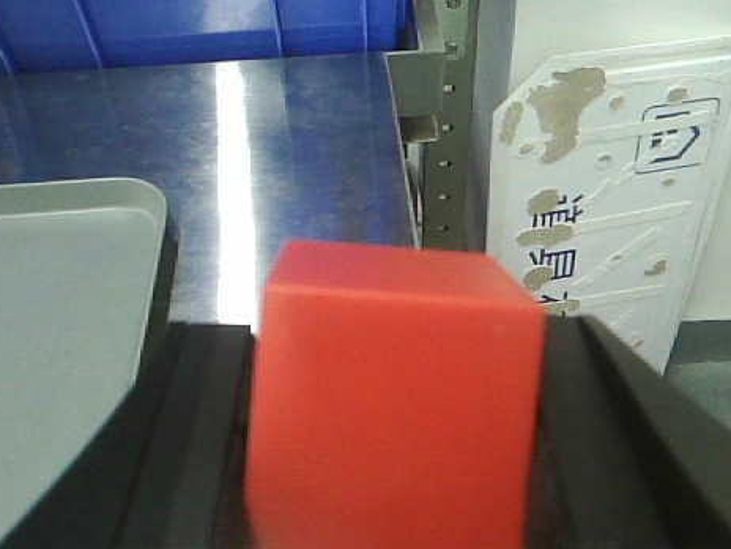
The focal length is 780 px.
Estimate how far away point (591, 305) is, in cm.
112.5
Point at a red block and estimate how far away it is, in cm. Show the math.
Location: (399, 360)
Opposite edges: (253, 398), (533, 420)
Apparent size = sqrt((533 - 253)^2 + (420 - 398)^2) = 281 px
Actual size ≈ 3.2 cm
Depth = focal length * actual size / apparent size = 780 * 3.2 / 281 = 8.9 cm
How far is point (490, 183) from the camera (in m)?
0.946
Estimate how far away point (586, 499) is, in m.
0.080
